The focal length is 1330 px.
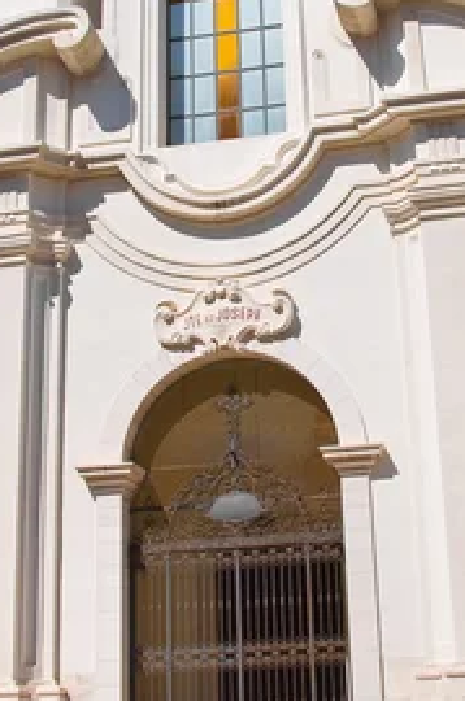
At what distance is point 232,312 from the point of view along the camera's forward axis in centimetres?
1374

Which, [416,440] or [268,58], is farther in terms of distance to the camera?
[268,58]

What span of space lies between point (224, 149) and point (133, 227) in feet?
4.39

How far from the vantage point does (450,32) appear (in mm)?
13893

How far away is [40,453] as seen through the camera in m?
13.7

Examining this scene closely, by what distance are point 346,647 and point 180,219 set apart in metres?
4.69

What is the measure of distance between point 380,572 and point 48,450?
3587 millimetres

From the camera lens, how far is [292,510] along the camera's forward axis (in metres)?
13.5

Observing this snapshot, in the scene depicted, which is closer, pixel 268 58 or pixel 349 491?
pixel 349 491

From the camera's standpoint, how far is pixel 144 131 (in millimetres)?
14709

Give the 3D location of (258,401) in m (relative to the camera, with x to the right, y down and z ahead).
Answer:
(0.28, 0.54, 14.50)

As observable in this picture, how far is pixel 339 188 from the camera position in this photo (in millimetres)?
13909

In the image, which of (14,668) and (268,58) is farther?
(268,58)

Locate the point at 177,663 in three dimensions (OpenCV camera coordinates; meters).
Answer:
(-0.53, 3.06, 13.44)

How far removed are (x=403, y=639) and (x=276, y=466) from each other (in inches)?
107

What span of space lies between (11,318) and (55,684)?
3644 mm

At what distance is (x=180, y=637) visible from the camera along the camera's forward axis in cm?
1354

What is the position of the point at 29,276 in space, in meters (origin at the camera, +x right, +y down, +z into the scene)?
(-2.13, -0.78, 14.06)

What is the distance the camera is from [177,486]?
14658mm

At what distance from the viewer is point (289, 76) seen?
14654mm

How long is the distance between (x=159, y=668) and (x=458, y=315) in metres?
4.57
